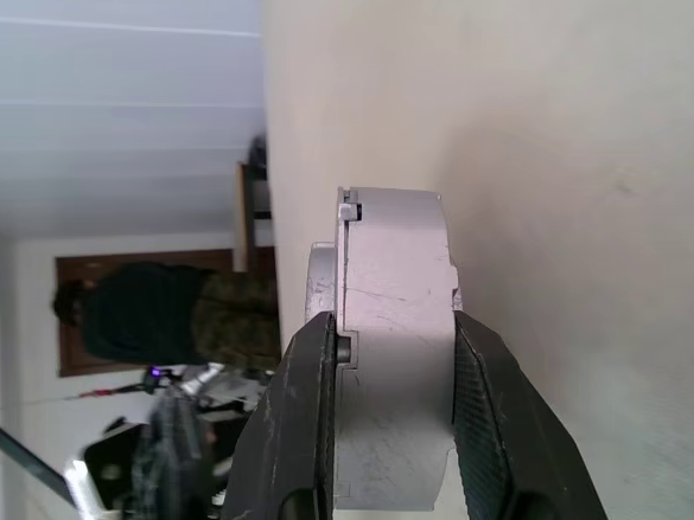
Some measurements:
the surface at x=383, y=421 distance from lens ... 8.8 cm
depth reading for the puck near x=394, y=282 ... 9.1 cm
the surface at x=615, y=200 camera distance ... 10.1 cm
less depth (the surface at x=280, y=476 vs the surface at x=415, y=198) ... the surface at x=280, y=476
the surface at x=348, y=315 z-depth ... 8.7 cm
